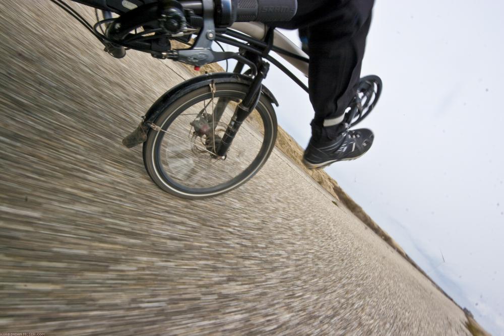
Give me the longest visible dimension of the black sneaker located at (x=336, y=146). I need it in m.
0.297
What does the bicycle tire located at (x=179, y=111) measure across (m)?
0.451
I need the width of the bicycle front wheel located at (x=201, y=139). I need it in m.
0.480
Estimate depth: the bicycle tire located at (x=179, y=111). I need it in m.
0.960
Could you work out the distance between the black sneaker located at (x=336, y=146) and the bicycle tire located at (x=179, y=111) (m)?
0.625
